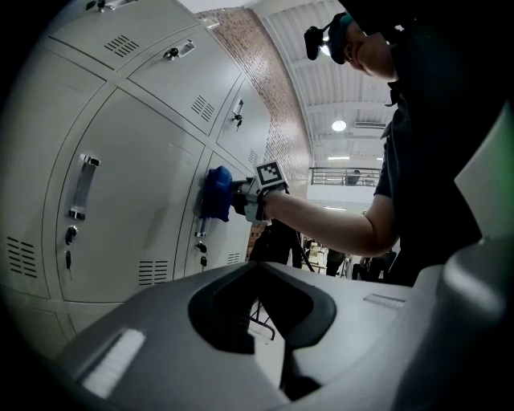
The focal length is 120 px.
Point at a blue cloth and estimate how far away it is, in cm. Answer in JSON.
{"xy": [217, 201], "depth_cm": 31.3}
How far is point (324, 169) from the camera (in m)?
4.59
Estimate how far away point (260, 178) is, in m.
0.29
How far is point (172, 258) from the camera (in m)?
0.24
